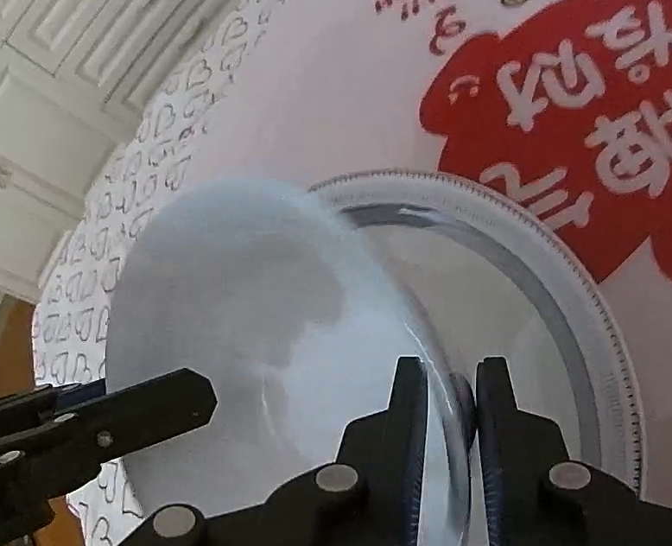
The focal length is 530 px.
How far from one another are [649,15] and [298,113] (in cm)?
20.1

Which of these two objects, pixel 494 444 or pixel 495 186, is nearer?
pixel 494 444

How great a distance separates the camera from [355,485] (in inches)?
3.08

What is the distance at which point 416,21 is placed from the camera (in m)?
0.275

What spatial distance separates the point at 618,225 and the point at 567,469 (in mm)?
131

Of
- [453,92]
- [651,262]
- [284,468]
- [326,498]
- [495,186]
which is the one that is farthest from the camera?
[453,92]

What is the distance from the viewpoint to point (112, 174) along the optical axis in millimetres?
1465

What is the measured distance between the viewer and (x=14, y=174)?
157.5 cm

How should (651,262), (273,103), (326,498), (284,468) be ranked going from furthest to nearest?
(273,103)
(284,468)
(651,262)
(326,498)

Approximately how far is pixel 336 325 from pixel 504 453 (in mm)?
93

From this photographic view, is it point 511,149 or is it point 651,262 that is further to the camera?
point 511,149

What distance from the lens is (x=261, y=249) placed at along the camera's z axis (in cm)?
16.7

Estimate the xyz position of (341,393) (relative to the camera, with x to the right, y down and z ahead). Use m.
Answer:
(0.001, 0.040, 0.176)

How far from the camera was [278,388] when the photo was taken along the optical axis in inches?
7.42

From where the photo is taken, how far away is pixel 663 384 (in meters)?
0.149

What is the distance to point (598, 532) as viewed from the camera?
60mm

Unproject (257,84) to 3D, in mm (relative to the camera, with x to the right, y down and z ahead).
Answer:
(-57, -126, 344)

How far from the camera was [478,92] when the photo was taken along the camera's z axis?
0.762 ft

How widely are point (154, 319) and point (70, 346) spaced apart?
1.378 metres

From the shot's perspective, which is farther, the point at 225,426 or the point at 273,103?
the point at 273,103

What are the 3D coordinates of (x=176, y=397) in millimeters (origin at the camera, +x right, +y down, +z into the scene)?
(-56, 43, 174)

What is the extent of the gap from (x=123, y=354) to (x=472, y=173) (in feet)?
0.527

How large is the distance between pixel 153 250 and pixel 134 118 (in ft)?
5.767
